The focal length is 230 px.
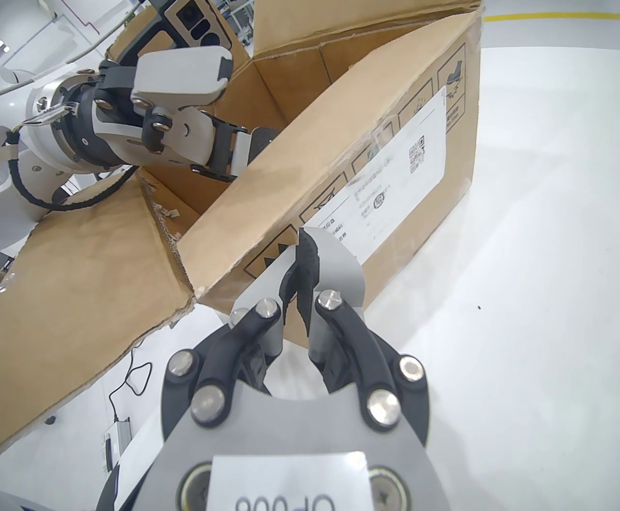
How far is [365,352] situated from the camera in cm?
7.5

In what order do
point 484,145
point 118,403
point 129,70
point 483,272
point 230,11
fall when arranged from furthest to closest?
point 230,11 > point 118,403 > point 484,145 > point 483,272 > point 129,70

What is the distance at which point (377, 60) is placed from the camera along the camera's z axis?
17.4cm

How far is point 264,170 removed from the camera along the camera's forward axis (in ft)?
0.54

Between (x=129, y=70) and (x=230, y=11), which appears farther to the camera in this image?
(x=230, y=11)

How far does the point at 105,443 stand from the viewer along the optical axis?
0.87m

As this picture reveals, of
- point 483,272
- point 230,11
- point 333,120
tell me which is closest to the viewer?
point 333,120

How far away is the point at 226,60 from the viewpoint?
0.353 feet

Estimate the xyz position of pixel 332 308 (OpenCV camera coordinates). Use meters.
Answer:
(0.009, 0.024, 0.084)

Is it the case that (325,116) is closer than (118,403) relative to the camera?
Yes

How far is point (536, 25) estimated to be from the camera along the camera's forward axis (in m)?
1.18

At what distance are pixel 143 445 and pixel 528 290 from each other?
83.0 cm

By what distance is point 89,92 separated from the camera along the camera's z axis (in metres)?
0.15

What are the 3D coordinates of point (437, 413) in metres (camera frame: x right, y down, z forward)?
(0.098, 0.128, 0.165)

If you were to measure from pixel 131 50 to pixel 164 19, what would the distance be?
4.2 cm

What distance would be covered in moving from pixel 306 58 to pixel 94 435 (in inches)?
69.56

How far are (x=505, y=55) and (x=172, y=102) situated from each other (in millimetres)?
468

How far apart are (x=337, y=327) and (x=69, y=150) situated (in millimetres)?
230

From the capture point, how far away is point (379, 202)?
0.17m

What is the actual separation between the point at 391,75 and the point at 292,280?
5.95 inches

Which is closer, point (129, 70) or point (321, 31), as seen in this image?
point (129, 70)

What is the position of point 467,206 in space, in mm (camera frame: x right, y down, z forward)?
(167, -37, 236)

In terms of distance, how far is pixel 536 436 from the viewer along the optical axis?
0.13m
